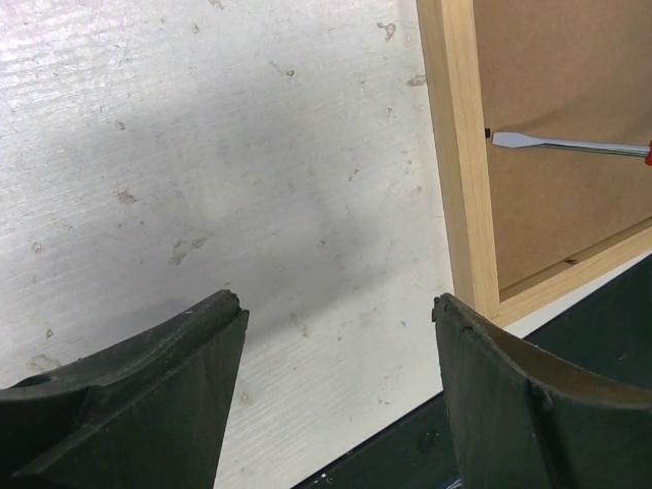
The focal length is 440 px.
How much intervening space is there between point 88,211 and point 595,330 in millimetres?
295

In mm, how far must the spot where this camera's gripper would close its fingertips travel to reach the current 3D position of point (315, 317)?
44

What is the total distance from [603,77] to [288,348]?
0.676 ft

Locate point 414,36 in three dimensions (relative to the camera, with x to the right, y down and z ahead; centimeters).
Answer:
(3.6, -8.4, 17.7)

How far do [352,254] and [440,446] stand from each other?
133 mm

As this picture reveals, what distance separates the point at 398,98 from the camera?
181 millimetres

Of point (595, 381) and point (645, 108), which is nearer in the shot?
point (595, 381)

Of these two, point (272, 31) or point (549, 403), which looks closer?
point (549, 403)

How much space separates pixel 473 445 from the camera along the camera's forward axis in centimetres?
9.8

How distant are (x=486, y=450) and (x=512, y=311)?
5.72 inches

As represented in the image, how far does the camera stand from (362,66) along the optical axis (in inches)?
6.74

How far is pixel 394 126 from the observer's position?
7.21 inches

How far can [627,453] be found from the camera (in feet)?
0.152

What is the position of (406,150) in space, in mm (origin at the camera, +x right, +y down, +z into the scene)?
(35, -40, 188)

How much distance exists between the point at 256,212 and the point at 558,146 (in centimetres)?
14.7

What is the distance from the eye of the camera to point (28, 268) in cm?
14.3

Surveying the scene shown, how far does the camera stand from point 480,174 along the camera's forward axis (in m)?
0.189

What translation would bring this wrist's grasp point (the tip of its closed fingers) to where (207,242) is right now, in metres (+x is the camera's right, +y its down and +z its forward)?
(-0.047, -0.019, 0.015)

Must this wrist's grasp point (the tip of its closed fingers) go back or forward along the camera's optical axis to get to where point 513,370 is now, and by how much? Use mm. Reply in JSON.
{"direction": "back", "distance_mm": 70}

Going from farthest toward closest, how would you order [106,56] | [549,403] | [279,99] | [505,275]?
[505,275] > [279,99] > [106,56] > [549,403]

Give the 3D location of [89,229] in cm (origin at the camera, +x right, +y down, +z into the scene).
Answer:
(-7.7, -0.5, 14.8)

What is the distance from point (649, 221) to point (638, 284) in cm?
5.2

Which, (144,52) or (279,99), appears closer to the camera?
(144,52)

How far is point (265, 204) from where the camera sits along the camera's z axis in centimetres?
16.9

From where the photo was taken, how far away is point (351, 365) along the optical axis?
0.204 metres

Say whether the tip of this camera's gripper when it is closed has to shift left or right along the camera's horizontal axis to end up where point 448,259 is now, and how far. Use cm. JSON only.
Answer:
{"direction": "right", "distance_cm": 5.7}

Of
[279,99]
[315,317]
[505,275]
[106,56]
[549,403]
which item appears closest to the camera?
[549,403]
